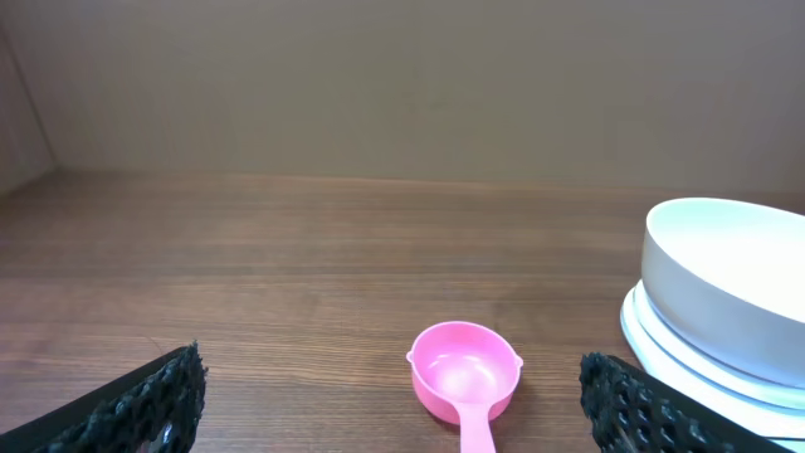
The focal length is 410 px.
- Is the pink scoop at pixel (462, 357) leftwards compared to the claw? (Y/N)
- N
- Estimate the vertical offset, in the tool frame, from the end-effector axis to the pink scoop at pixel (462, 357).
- It's 0.153 meters down in the gripper's frame.
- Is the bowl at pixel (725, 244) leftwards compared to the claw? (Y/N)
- N
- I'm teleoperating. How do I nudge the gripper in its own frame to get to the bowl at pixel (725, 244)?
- You'd move 0.280 meters right, 0.096 meters down and 0.239 meters forward.
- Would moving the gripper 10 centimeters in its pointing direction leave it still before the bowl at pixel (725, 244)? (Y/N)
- Y
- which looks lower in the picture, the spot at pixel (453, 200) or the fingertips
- The fingertips are lower in the picture.
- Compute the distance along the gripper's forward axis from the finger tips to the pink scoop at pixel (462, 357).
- Estimated 0.165 meters.
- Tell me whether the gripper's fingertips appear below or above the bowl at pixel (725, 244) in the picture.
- In the picture, the gripper's fingertips are below the bowl at pixel (725, 244).
